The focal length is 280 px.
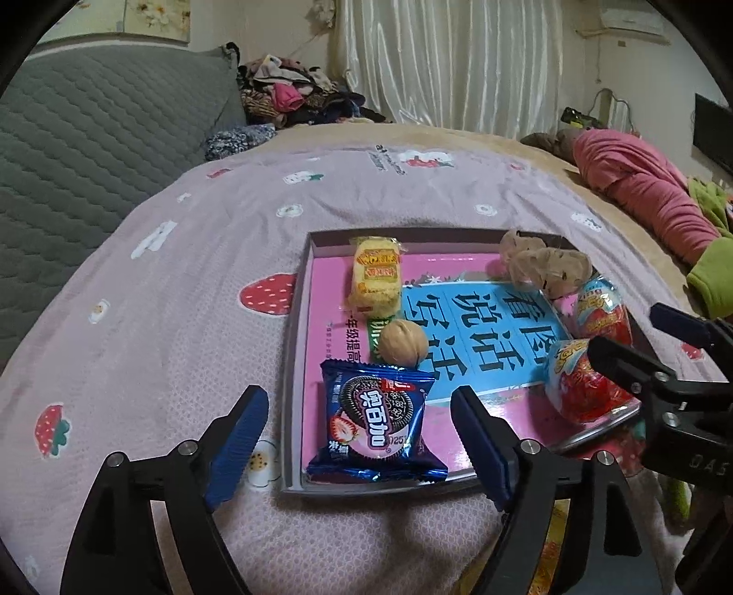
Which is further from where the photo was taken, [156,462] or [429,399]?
[429,399]

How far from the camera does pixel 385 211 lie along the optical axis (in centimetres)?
33.5

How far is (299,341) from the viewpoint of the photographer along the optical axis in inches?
7.39

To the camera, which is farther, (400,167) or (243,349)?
(400,167)

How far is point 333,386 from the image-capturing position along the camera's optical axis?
0.155m

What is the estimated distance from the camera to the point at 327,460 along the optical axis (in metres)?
0.128

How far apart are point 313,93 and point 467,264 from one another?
5.412 ft

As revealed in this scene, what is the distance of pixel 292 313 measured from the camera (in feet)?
0.615

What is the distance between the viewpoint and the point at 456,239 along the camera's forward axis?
0.924 feet

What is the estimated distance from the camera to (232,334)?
20.9 centimetres

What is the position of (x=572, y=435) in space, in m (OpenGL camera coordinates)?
(0.145, -0.084, -0.142)

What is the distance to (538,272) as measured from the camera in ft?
0.702

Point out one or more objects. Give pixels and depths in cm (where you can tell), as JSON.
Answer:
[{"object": "pink garment", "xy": [641, 183]}, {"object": "shallow tray", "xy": [292, 366], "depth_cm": 16.5}, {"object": "yellow wafer packet", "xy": [375, 276], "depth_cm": 22.2}, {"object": "walnut", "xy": [403, 349], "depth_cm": 17.4}, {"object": "blue Oreo packet", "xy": [375, 425], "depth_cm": 13.6}, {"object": "grey quilted cushion", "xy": [91, 127]}]

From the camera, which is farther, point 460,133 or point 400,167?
point 460,133

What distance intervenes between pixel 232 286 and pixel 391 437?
0.665 feet

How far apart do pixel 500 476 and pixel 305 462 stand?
0.360 ft

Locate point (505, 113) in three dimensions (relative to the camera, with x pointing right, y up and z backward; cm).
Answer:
(133.7, 187.0, -190.3)

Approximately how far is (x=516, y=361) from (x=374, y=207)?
0.254 m
